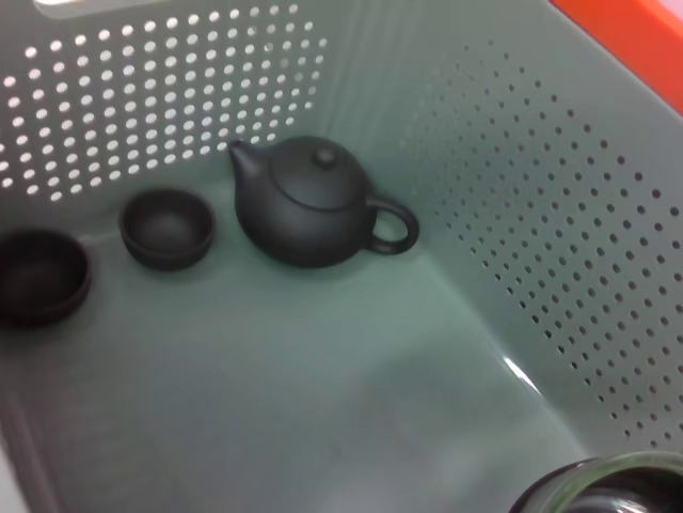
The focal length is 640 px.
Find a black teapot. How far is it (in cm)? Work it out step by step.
Location: (311, 208)
Edge pixels: (234, 206), (388, 198)
Span in the image = sqrt((388 - 234)^2 + (206 - 198)^2) = 154 px
Physical span: about 8.2 cm
Depth = focal length * physical span / span in the image = 640 * 8.2 / 154 = 34.1 cm
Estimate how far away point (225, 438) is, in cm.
29.4
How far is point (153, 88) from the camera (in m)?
0.296
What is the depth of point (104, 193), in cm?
32.4
